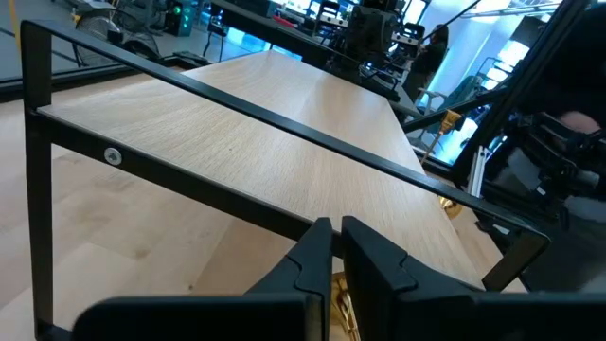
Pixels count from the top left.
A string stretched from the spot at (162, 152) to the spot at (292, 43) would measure 1.007 metres.
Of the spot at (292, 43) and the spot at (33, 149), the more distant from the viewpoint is the spot at (292, 43).
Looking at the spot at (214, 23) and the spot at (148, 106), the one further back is the spot at (214, 23).
